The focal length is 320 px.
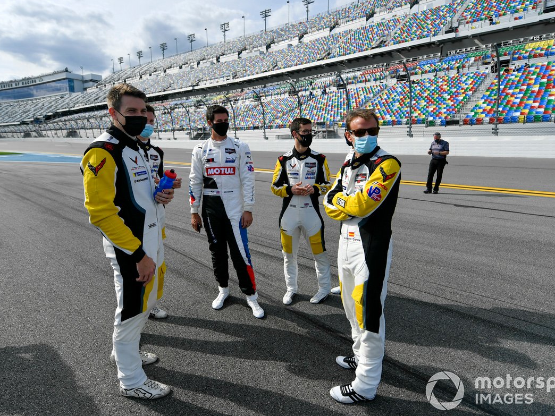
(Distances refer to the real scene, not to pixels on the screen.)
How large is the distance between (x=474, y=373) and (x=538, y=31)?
3856cm

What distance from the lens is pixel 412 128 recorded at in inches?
950

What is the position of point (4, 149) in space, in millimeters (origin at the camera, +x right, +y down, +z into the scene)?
(-30941, -6699, 36900)

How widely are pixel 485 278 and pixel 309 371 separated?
265 centimetres

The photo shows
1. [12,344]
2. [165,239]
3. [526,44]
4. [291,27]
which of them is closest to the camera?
[12,344]

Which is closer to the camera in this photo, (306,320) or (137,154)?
(137,154)

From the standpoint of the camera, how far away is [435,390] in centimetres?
223

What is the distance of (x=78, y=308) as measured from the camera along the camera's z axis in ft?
11.2

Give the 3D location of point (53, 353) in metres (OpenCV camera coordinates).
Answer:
(-1.86, 1.21, 2.70)

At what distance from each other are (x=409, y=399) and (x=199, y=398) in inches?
55.9

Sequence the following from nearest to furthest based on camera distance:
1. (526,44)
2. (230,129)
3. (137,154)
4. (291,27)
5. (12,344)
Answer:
(137,154) → (12,344) → (526,44) → (230,129) → (291,27)

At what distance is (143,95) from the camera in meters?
2.24

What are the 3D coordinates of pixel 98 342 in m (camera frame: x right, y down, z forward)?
(-1.57, 1.18, 2.84)

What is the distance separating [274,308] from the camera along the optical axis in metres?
3.37

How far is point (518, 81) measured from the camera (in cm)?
2394

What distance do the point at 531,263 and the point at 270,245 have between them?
360cm

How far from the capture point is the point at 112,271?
4321 mm

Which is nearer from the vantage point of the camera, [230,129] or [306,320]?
[306,320]

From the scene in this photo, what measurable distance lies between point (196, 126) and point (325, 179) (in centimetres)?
4225

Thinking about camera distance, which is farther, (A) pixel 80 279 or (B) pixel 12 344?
(A) pixel 80 279

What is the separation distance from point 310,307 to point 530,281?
263 cm

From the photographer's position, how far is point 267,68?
162ft

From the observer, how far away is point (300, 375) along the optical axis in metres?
2.41
